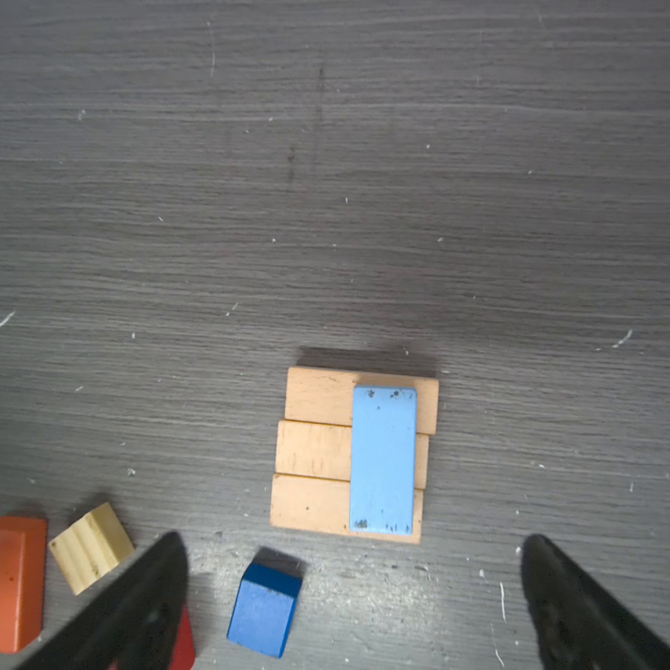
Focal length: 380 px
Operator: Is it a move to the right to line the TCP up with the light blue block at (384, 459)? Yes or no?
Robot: Yes.
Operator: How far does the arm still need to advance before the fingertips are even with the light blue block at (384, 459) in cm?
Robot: About 6.4 cm.
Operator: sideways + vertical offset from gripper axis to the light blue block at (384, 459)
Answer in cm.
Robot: 1.2 cm right, 3.3 cm down.
